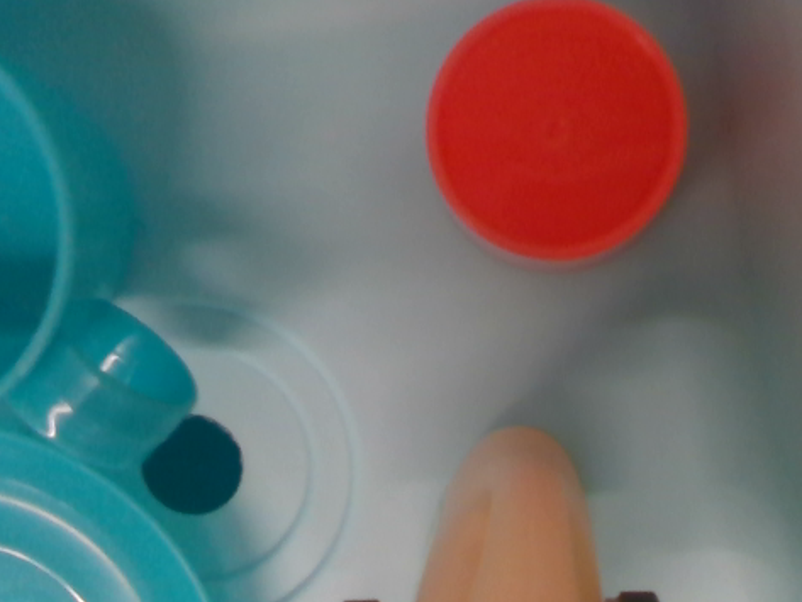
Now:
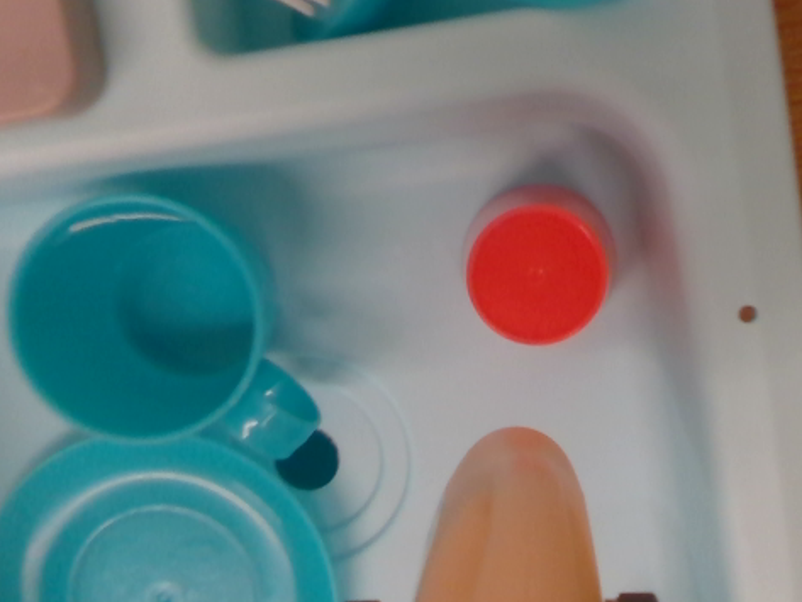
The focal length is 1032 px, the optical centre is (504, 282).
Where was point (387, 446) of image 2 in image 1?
[316, 445]
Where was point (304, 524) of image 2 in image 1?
[178, 570]
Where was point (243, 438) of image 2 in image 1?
[48, 428]
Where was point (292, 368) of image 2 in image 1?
[160, 321]
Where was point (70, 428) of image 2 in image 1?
out of view
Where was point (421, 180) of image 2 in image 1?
[365, 18]
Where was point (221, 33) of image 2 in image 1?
out of view
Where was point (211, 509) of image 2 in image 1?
[35, 544]
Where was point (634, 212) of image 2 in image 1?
[716, 55]
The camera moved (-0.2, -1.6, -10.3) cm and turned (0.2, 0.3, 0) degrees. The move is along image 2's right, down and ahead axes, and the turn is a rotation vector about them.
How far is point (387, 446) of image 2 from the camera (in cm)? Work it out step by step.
In image 1: (316, 445)
Lens distortion: small
Without the rotation = (316, 445) rotated by (-0.2, -0.3, 0) degrees = (310, 449)
Parallax in x = 310 - 387 = -77 px
Pixels from centre = 310 - 504 = -194 px
Depth = (focal length * move right - pixels from centre * move ahead) / parallax = (1032 * (-0.2) - (-194) * (-10.3)) / (-77) = (-206.4 - 1998.2) / (-77) = -2204.6 / (-77) = 28.6 cm
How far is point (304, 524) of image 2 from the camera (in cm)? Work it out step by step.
In image 1: (178, 570)
Lens distortion: small
Without the rotation = (178, 570) rotated by (-0.2, -0.3, 0) degrees = (172, 574)
Parallax in x = 172 - 304 = -132 px
Pixels from centre = 172 - 504 = -332 px
Depth = (focal length * move right - pixels from centre * move ahead) / parallax = (1032 * (-0.2) - (-332) * (-10.3)) / (-132) = (-206.4 - 3419.6) / (-132) = -3626 / (-132) = 27.5 cm
